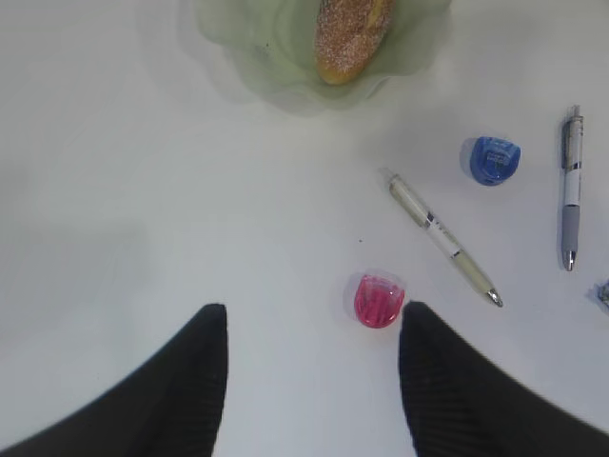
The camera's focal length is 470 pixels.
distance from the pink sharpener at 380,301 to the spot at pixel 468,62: 242 mm.
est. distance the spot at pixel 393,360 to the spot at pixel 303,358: 74 mm.
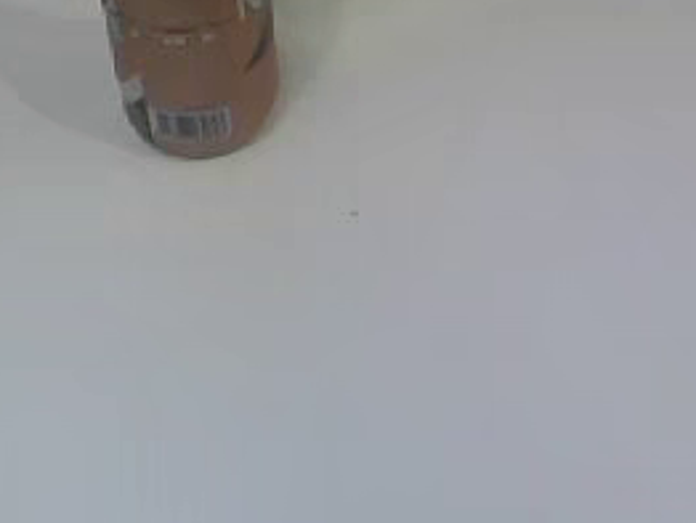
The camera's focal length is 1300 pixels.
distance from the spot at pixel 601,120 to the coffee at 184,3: 157 mm.
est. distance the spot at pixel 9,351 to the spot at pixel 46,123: 106 mm.
